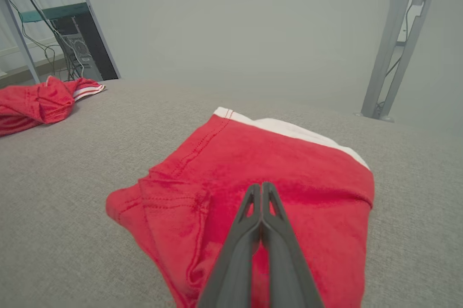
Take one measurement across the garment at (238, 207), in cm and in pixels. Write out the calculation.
True size ≈ 17.9 cm
Edges: (106, 207), (371, 207)
Apparent size = 371 − 106 = 265 px
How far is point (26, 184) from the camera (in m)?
0.214
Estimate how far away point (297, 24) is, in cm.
50.8
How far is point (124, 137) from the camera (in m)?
0.265
